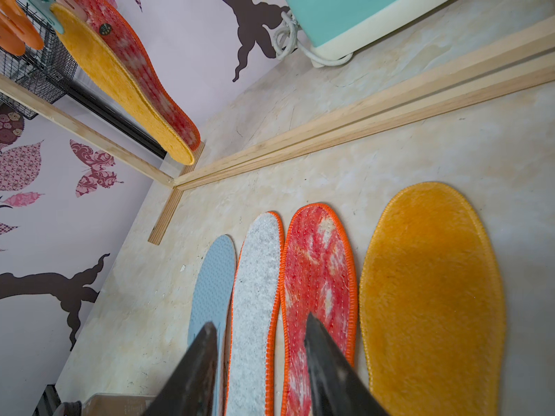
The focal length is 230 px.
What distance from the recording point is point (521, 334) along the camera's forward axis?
0.438 ft

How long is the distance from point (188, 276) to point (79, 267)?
0.54 metres

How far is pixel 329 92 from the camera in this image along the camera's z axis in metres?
0.35

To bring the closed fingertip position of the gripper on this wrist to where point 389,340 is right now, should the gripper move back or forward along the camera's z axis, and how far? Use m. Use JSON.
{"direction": "forward", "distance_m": 0.066}

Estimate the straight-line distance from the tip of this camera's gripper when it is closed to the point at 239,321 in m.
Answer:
0.17

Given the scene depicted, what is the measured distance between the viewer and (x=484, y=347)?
13.6cm

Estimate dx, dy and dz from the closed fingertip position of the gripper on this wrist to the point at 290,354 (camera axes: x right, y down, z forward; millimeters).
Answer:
(17, 66, 103)

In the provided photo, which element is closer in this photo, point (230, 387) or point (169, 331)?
point (230, 387)

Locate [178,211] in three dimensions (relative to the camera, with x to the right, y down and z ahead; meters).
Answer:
(-0.229, 0.008, 0.521)

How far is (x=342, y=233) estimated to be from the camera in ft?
0.72

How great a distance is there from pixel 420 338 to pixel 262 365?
0.428 feet

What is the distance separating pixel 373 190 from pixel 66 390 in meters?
0.71

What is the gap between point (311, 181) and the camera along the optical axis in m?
0.29

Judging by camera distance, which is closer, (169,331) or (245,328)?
(245,328)

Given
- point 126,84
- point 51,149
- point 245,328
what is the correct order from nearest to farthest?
point 245,328
point 126,84
point 51,149

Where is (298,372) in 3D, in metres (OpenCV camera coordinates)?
(0.016, 0.120, 0.189)

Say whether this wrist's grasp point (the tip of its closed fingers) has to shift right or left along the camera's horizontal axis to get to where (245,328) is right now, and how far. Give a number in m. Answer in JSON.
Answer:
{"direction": "left", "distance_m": 0.027}

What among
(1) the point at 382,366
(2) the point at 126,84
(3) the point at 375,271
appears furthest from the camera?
(2) the point at 126,84

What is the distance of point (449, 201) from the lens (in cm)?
17.7

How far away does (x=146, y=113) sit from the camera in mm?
324

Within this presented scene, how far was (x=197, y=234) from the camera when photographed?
413 mm

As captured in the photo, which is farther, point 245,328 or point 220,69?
point 220,69

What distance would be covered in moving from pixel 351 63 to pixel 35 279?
887mm

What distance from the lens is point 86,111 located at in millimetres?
736

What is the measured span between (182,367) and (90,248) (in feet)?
2.75

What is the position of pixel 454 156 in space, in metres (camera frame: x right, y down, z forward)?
(0.138, -0.038, 0.194)

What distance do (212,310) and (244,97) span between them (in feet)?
1.55
